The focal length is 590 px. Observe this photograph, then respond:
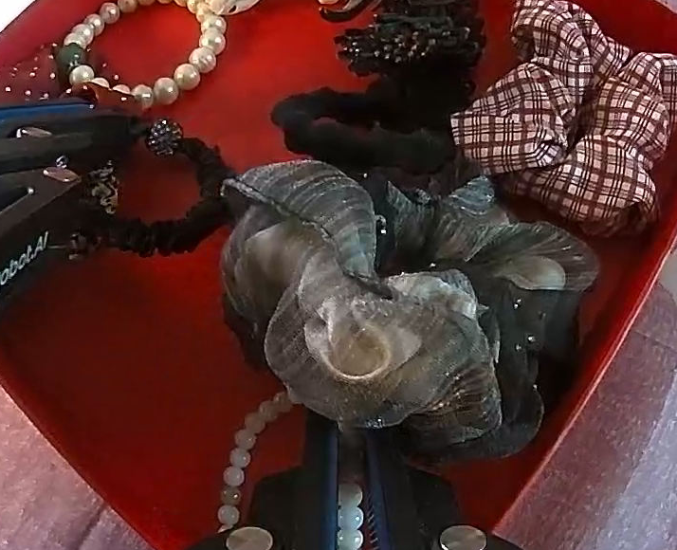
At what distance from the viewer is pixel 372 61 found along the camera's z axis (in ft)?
0.58

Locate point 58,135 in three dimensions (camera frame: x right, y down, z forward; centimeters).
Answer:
(-7.3, -3.7, 13.7)

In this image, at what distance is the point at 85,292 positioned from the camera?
0.578 ft

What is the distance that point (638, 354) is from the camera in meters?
0.16

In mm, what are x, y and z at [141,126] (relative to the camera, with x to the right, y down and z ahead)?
(-65, -49, 180)

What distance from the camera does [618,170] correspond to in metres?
0.15

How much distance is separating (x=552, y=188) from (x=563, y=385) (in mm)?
57

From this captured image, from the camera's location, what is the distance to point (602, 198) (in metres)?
0.15

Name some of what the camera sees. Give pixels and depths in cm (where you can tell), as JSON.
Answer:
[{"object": "red tray", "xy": [124, 379], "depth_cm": 16.7}, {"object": "grey scrunchie", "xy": [380, 303], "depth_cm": 10.1}, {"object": "white bead strand", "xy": [352, 522]}]

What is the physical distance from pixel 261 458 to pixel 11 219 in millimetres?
98

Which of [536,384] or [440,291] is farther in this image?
[536,384]

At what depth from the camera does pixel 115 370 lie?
0.17 m

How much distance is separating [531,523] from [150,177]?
16.2 cm

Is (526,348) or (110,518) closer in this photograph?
(526,348)

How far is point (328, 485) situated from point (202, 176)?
0.12 meters

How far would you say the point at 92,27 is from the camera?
0.21 metres

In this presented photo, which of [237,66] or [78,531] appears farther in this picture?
[237,66]

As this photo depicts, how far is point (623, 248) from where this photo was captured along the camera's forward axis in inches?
6.61
